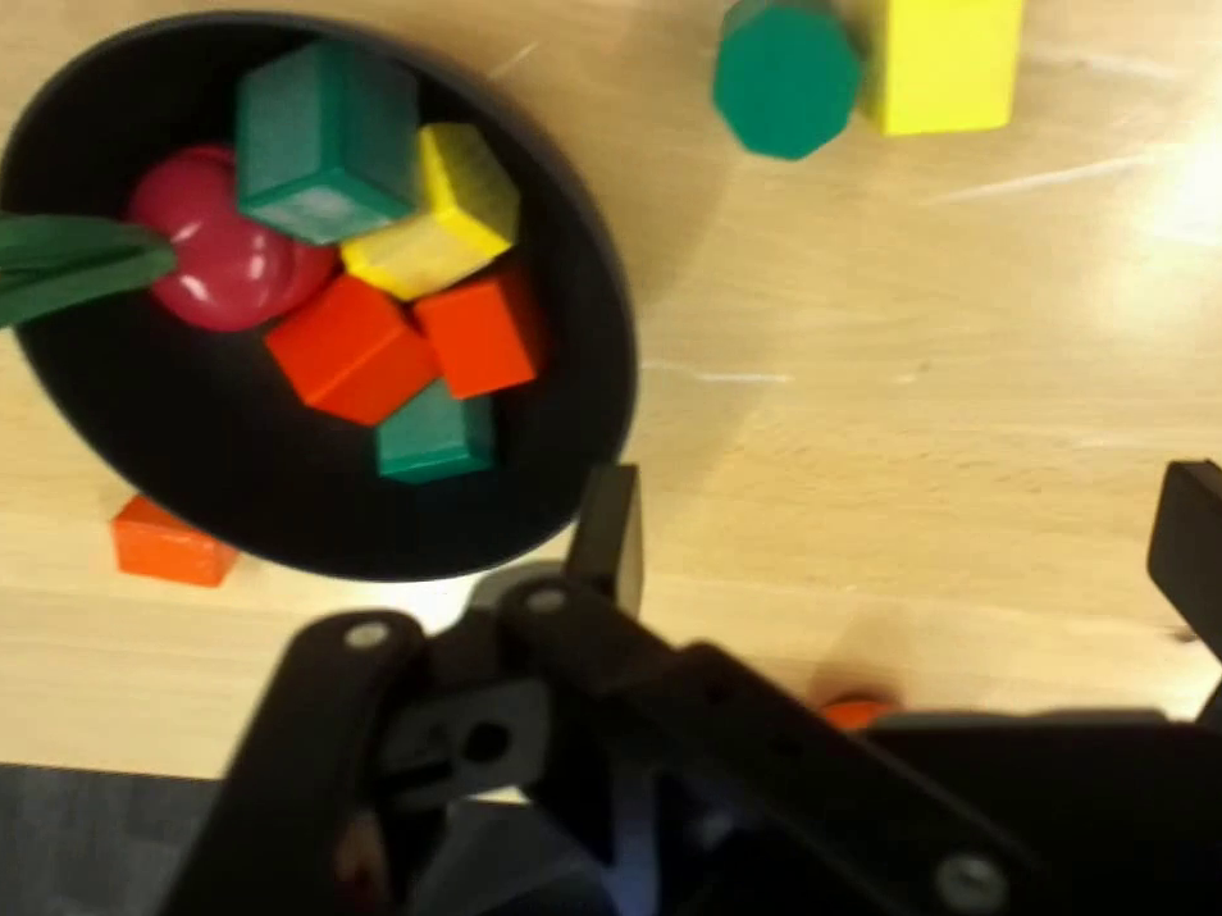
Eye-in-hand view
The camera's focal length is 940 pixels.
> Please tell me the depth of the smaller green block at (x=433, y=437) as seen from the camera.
I'd say 0.311 m.
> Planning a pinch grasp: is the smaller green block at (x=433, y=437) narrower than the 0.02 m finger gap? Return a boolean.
False
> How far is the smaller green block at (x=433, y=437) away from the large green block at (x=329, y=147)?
roughly 0.103 m
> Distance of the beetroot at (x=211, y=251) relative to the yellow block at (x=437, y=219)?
~0.059 m
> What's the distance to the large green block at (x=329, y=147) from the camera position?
Depth: 0.236 m.
